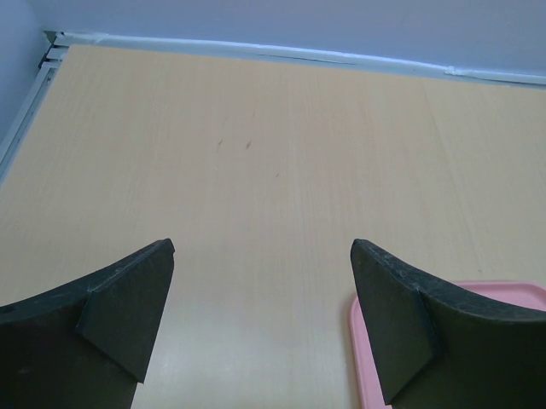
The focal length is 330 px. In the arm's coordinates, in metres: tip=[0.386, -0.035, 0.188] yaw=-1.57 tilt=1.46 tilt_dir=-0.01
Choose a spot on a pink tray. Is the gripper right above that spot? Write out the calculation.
Pink tray: at (524, 294)
Spot straight below the gripper: (250, 333)
Gap right in the image ≈ 0.277 m
Gap up in the image ≈ 0.042 m
Image right, in the arm's axes = (cos(yaw), sin(yaw)) = (cos(-1.57), sin(-1.57)) = (0.001, -1.000)
Image up, in the arm's axes = (-sin(yaw), cos(yaw)) = (1.000, 0.001)
Move = gap right × image right + gap up × image up = 0.277 × (0.001, -1.000) + 0.042 × (1.000, 0.001) = (0.042, -0.277) m
Goal = tip + move = (0.386, -0.035) + (0.042, -0.277) = (0.428, -0.312) m
Distance to move = √(0.042² + (-0.277)²) = 0.280 m
Lined up (within 0.02 m)? 0.280 ≥ 0.02, so no
